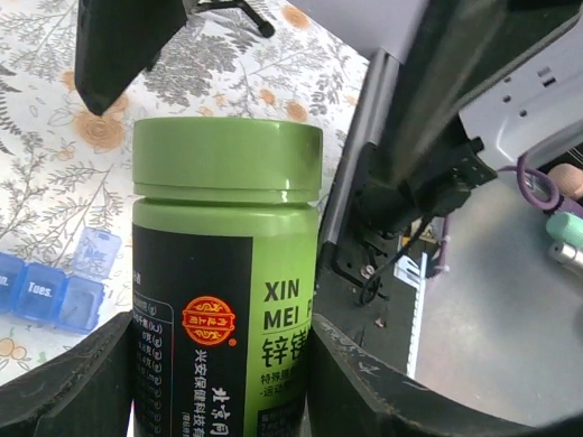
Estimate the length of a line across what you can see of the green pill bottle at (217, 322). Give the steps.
Real size ≈ 4.5 cm
Edge pixels: (135, 322), (310, 323)
Apparent size = √((310 - 135)² + (323 - 322)²) = 175 px
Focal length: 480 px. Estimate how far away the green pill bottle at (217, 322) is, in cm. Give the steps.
Distance from the camera = focal length × real size / apparent size = 480 × 4.5 / 175 = 12.3 cm
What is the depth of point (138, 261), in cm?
12.1
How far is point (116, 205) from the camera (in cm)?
41.3
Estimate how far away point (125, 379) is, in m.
0.126
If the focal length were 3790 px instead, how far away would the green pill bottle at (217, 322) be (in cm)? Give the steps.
Distance from the camera = focal length × real size / apparent size = 3790 × 4.5 / 175 = 97.5 cm
